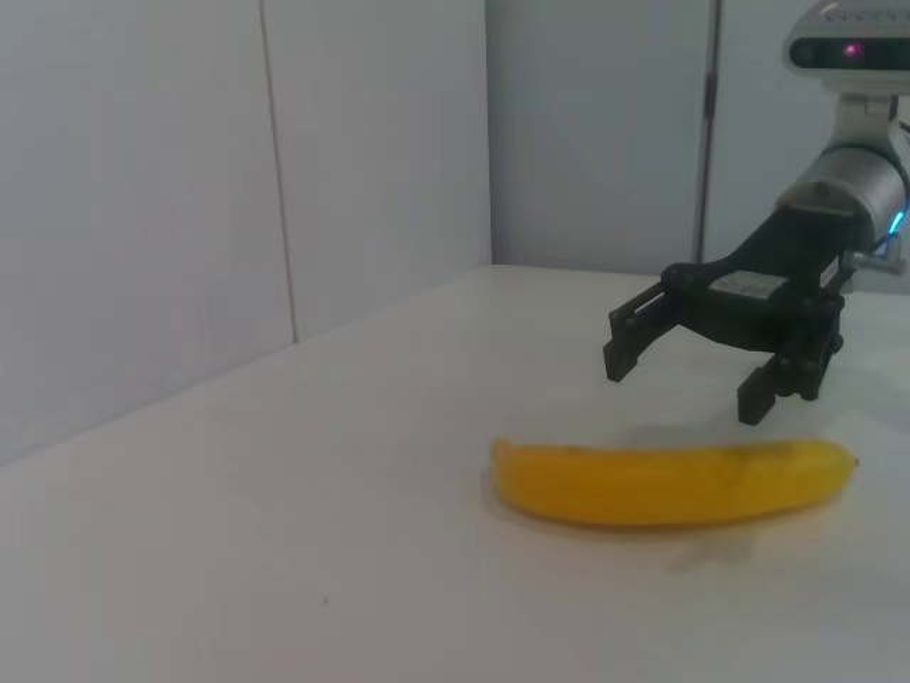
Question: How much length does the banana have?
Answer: 17.7cm

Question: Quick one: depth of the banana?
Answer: 41.2cm

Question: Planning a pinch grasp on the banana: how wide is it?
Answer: 3.7cm

